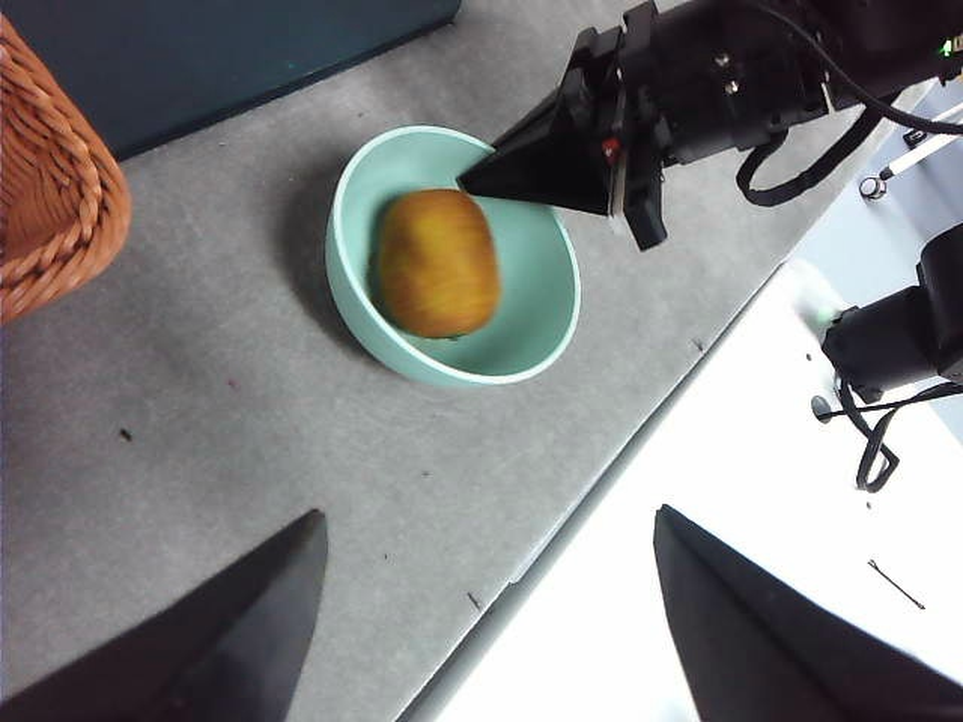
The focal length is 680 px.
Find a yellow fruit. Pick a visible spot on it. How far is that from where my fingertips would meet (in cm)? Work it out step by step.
Where the fingertips would meet: at (498, 526), depth ~ 12.3 cm
Yellow fruit: at (437, 251), depth ~ 29.7 cm
Ahead = object depth - fingertip depth = 29.7 - 12.3 = 17.4 cm
Right of the fingertips ~ -2.5 cm
Down from the fingertips ~ -7.8 cm
Straight-line distance = sqrt(ahead**2 + right**2 + down**2) = sqrt(17.4**2 + (-2.5)**2 + (-7.8)**2) = 19.2 cm
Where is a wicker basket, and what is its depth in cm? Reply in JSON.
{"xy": [65, 199], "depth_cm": 22.2}
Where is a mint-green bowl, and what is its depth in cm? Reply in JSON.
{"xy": [530, 331], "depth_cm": 31.8}
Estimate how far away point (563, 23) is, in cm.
46.4
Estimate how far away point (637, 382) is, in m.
0.396
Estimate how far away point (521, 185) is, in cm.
32.1
